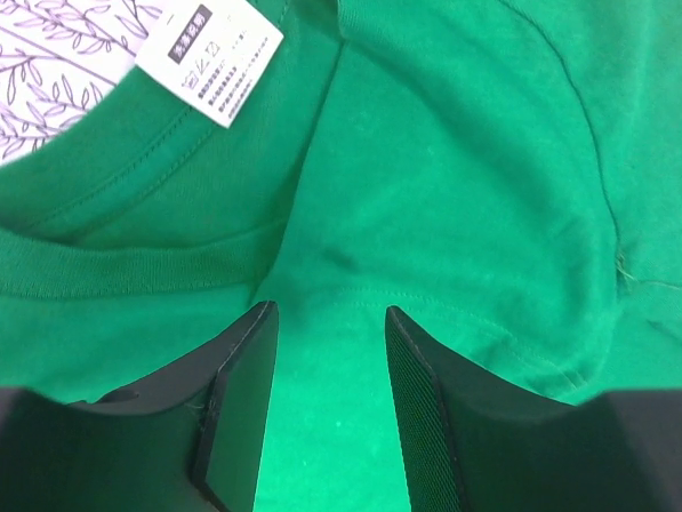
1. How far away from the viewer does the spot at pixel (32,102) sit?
Approx. 12.0 centimeters.
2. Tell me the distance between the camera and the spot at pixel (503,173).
Approx. 16.9 centimeters.
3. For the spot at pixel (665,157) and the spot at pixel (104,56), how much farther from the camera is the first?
Approx. 6.6 centimeters.
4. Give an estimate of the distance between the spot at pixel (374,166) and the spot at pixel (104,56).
Approx. 8.6 centimeters.
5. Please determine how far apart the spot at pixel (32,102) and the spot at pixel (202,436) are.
Approx. 10.8 centimeters.
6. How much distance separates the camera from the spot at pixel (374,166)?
Approx. 15.4 centimeters.
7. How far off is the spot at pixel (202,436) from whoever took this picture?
Approx. 6.8 centimeters.
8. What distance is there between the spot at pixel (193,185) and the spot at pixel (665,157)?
Approx. 18.7 centimeters.
